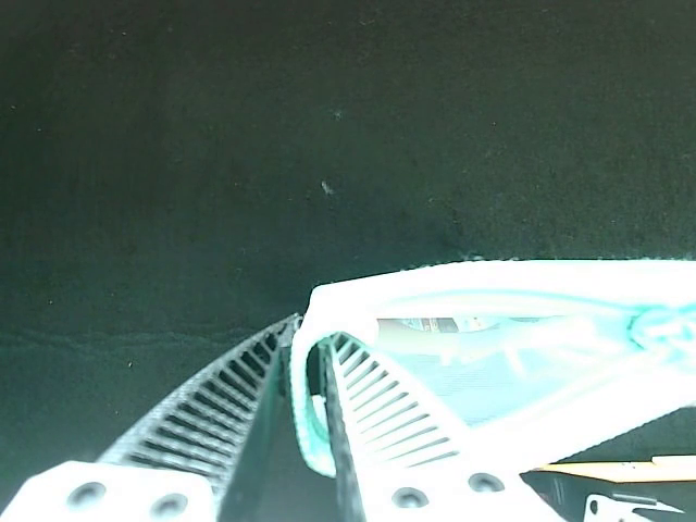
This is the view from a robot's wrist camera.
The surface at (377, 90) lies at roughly 25.9 centimetres from the camera.
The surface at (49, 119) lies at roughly 26.2 centimetres from the camera.
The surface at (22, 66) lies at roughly 26.2 centimetres from the camera.
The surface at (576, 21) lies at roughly 25.4 centimetres from the camera.
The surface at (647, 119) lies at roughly 24.8 centimetres from the camera.
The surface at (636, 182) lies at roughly 24.6 centimetres from the camera.
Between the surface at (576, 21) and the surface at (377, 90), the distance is 10.8 centimetres.
